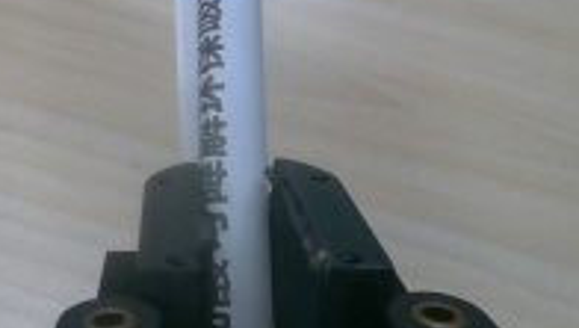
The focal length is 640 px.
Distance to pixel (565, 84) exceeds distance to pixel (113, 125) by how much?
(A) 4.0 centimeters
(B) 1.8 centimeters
A
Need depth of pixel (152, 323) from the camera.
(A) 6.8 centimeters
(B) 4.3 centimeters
A
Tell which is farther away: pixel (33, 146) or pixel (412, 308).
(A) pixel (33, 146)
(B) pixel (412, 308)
A
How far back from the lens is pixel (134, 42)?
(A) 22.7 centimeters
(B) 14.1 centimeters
A
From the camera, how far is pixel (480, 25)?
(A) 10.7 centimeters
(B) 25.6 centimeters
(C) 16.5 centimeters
B
